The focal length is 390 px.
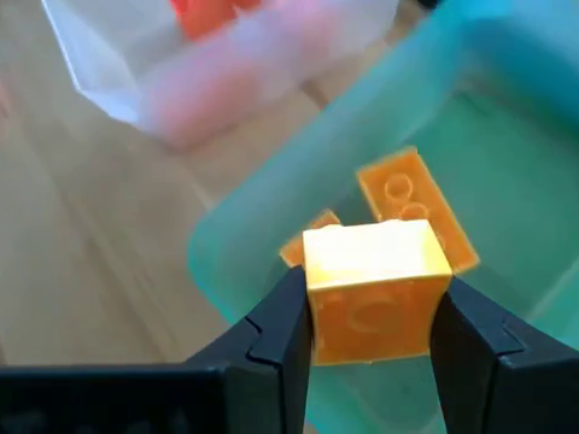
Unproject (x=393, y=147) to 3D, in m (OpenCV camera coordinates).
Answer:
(0.059, -0.039, 0.216)

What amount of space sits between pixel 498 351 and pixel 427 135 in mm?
176

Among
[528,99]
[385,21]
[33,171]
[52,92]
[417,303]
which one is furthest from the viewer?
[52,92]

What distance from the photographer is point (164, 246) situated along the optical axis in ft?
0.753

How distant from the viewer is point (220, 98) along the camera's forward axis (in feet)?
0.742

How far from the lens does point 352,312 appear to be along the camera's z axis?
90 millimetres

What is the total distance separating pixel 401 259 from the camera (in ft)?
0.288

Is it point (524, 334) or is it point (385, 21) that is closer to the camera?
point (524, 334)

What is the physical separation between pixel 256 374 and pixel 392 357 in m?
0.056

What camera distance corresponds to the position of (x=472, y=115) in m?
0.216

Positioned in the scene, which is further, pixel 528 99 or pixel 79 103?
pixel 79 103

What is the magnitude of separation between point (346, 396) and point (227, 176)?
5.40 inches

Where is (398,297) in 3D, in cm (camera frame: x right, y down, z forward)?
(2.5, 1.8, 8.7)

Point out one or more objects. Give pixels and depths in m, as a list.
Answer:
- yellow-orange block (372, 287): 0.086 m

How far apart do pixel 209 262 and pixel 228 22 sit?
0.173 meters

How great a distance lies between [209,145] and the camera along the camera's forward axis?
24.8 cm

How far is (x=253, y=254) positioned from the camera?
7.96 inches

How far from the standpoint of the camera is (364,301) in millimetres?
88
